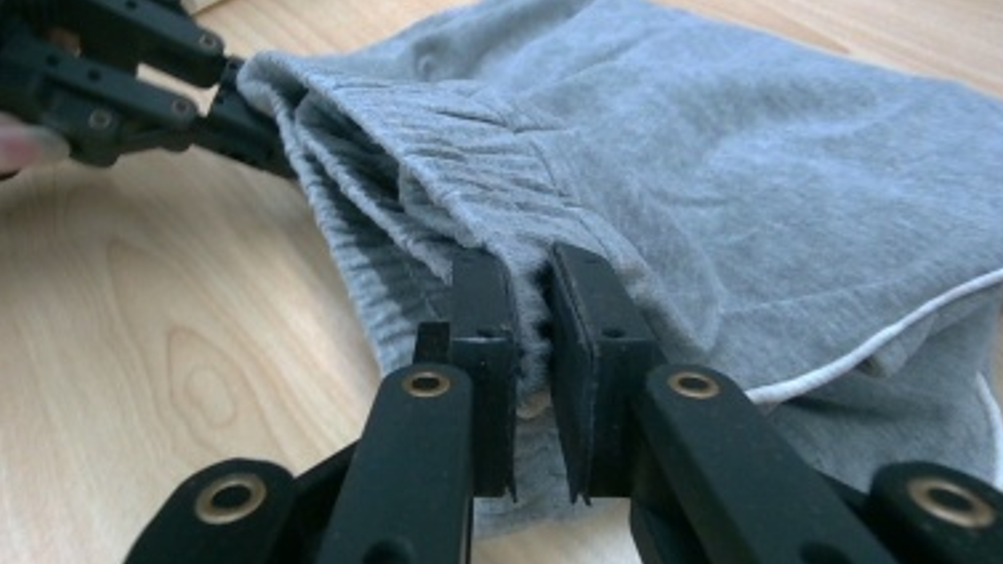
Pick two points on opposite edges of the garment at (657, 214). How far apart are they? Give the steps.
Physical size ≈ 20.1 cm
Endpoints: (281, 123), (1002, 299)
Size in pixels = √((1002 − 281)² + (299 − 123)²) = 742 px
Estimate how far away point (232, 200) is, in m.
0.23
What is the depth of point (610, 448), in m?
0.08
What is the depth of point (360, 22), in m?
0.30
